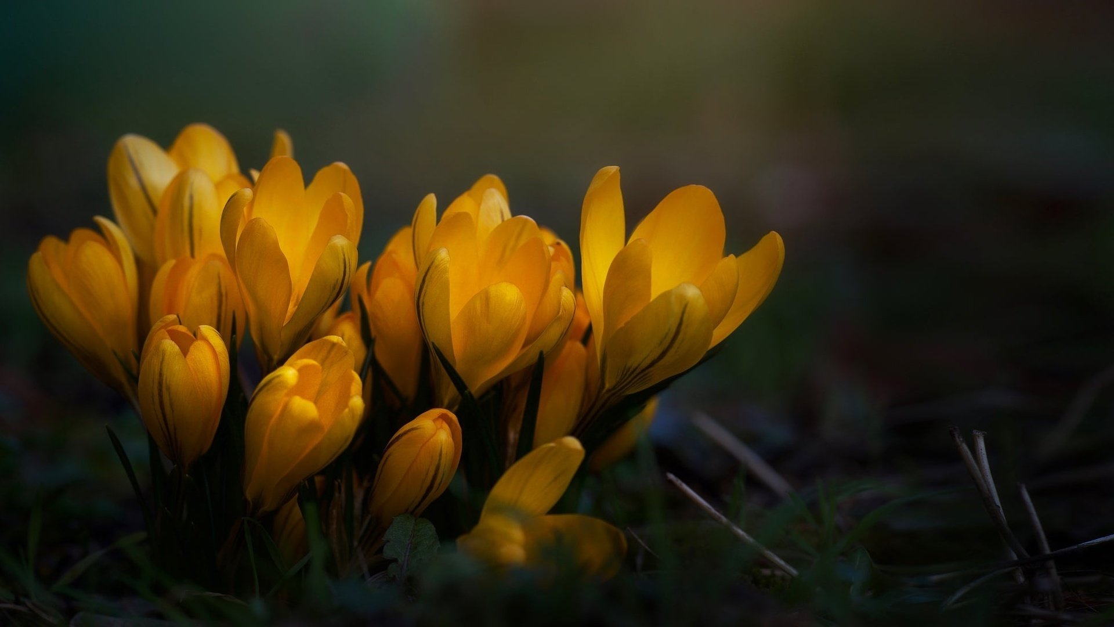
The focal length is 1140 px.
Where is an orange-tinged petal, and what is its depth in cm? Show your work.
Pixel: (600, 240)
Opposite edges: (594, 331), (610, 166)
Span in the image = √((610 − 594)² + (331 − 166)²) = 166 px
Real span ≈ 2.8 cm
Distance from the camera = focal length × real span / span in the image = 1140 × 2.8 / 166 = 19.2 cm
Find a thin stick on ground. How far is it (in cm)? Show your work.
Pixel: (731, 525)
Opposite edges: (665, 473), (795, 576)
Span in the image = √((795 − 665)² + (576 − 473)²) = 166 px
Real span ≈ 2.9 cm
Distance from the camera = focal length × real span / span in the image = 1140 × 2.9 / 166 = 19.9 cm
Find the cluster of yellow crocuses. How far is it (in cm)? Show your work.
Pixel: (390, 330)
Opposite edges: (33, 291), (702, 358)
Span in the image = √((702 − 33)² + (358 − 291)²) = 672 px
Real span ≈ 11.2 cm
Distance from the camera = focal length × real span / span in the image = 1140 × 11.2 / 672 = 19.0 cm
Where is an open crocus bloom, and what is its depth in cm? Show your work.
Pixel: (663, 287)
Opposite edges: (583, 425), (710, 191)
Span in the image = √((710 − 583)² + (425 − 191)²) = 266 px
Real span ≈ 4.4 cm
Distance from the camera = focal length × real span / span in the image = 1140 × 4.4 / 266 = 18.9 cm
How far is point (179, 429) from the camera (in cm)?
18.3
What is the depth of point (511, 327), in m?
0.18
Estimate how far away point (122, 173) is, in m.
0.21
